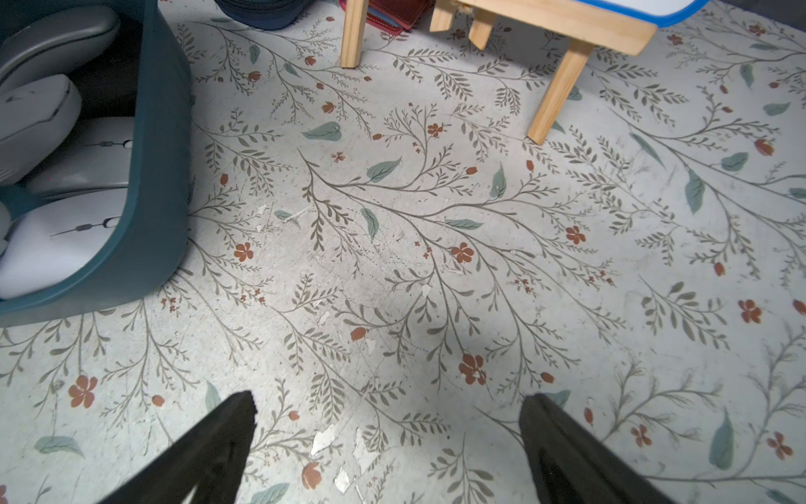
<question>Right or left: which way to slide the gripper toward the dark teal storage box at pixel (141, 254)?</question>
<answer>left</answer>
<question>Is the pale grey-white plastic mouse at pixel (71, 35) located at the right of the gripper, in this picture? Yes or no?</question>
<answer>No</answer>
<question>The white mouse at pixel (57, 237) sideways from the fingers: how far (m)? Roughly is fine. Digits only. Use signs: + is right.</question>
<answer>-0.21</answer>
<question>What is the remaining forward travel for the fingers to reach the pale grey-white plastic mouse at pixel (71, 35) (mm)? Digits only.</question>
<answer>174</answer>
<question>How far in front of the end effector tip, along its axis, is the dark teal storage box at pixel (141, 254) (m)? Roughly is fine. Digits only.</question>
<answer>0.08</answer>
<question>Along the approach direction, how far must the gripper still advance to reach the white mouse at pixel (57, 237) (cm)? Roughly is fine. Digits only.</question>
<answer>10</answer>
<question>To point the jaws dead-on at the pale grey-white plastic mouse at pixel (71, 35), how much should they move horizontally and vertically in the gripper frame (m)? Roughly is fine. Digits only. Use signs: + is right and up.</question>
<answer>[-0.23, 0.12]</answer>
